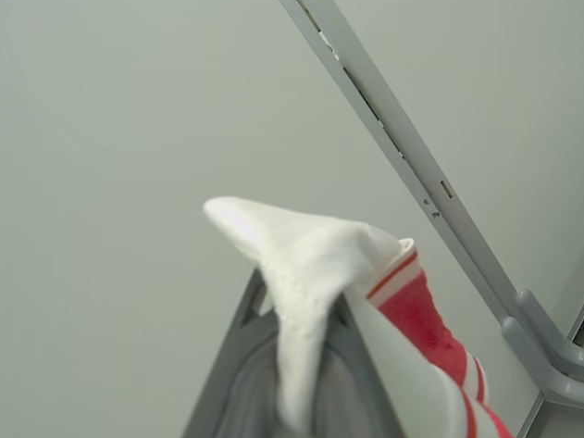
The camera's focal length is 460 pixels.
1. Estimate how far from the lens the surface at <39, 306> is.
39.7 cm.
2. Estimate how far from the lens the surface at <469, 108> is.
78.9 cm.
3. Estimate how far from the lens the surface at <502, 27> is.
85.8 cm.
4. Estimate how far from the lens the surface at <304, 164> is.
59.6 cm.
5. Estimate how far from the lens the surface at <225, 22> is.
54.8 cm.
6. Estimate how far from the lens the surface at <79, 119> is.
43.6 cm.
